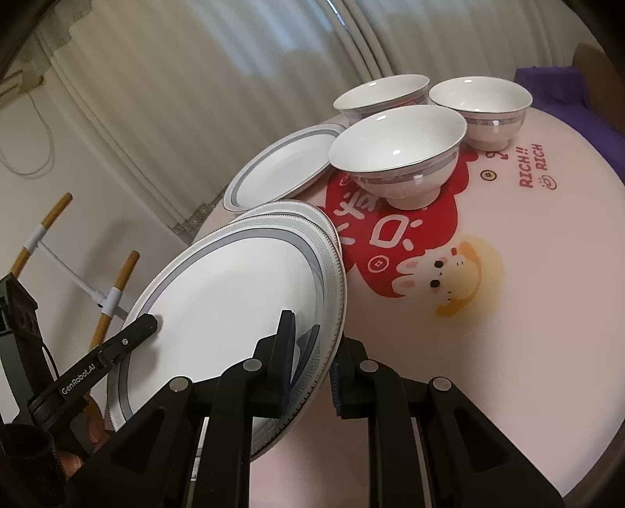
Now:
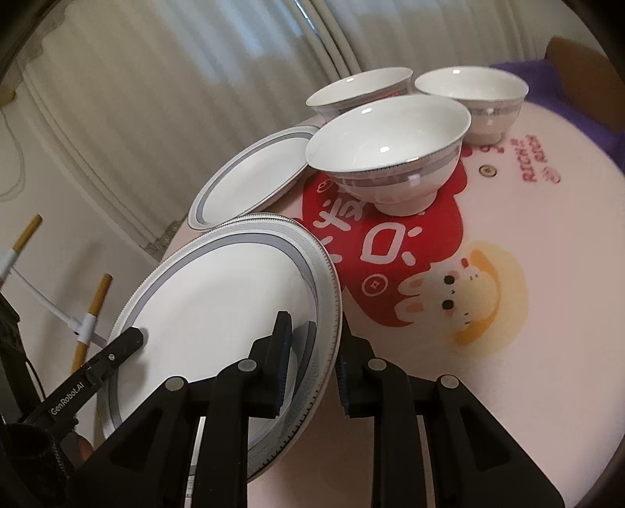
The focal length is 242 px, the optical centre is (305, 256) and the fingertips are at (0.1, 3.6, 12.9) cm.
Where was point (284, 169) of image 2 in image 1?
[311, 163]
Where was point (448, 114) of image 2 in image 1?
[449, 125]
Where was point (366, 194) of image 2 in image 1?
[378, 190]
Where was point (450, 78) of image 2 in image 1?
[461, 88]
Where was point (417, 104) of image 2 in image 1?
[425, 114]
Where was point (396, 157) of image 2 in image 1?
[403, 160]
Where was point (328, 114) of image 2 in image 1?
[352, 117]
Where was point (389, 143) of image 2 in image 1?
[400, 146]
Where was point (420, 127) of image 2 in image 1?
[426, 135]
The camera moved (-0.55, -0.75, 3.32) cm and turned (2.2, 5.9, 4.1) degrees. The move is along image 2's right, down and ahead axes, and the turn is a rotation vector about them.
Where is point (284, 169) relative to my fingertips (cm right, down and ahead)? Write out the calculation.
Match in image 1: (311, 163)
Lens distortion: small
With the camera's turn undone = (311, 163) rotated by (-2.2, -5.9, -4.1) degrees = (280, 174)
Disparity in y = 174 - 169 = 5 px, too small to triangulate
Depth ~ 28.1 cm
Right of the camera ~ -2.7 cm
Down from the camera ~ -10.6 cm
From the fingertips = (right, down, depth) - fingertips = (-2.7, -10.6, 28.1) - (0.1, 3.6, 12.9) = (-2.8, -14.2, 15.2) cm
Would the fingertips close on that exact spot? no
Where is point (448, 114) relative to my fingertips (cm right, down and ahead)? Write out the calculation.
Match in image 1: (449, 125)
Lens distortion: large, but it has little effect on this depth
With the camera's turn undone = (449, 125) rotated by (-2.2, -5.9, -4.1) degrees = (406, 135)
Disparity in x = 406 - 448 = -42 px
Pixels from centre = 406 - 305 = 101 px
Depth = (focal length * move right - pixels from centre * move ahead) / disparity = (242 * (-0.55) - 101 * 3.32) / (-42) = (-133.1 - 335.32) / (-42) = -468.42 / (-42) = 11.2 cm
Right of the camera ~ 8.9 cm
Down from the camera ~ -8.9 cm
From the fingertips = (right, down, depth) - fingertips = (8.9, -8.9, 11.2) - (0.1, 3.6, 12.9) = (8.8, -12.5, -1.7) cm
Would the fingertips close on that exact spot? no
